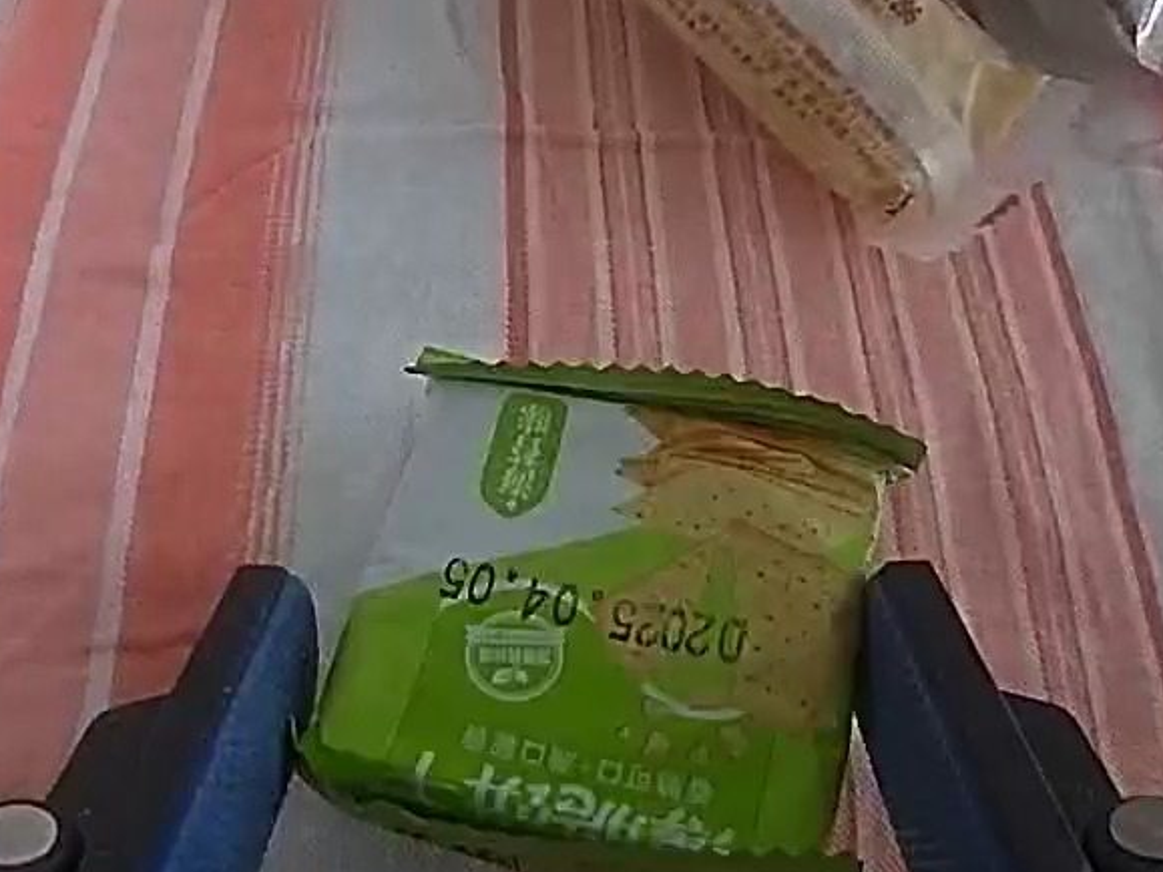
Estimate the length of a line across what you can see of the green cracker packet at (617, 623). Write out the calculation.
Physical span ≈ 4.3 cm
Edges: (387, 579), (854, 670)
Span in the image = sqrt((854 - 387)^2 + (670 - 579)^2) = 476 px
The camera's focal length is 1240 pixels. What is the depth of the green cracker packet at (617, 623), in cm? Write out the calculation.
Distance = focal length * physical span / span in the image = 1240 * 4.3 / 476 = 11.2 cm
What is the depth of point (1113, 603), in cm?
15.0
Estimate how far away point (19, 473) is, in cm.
14.2
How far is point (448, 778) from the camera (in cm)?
9.9
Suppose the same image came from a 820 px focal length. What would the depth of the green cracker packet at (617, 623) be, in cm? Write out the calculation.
Distance = focal length * physical span / span in the image = 820 * 4.3 / 476 = 7.4 cm
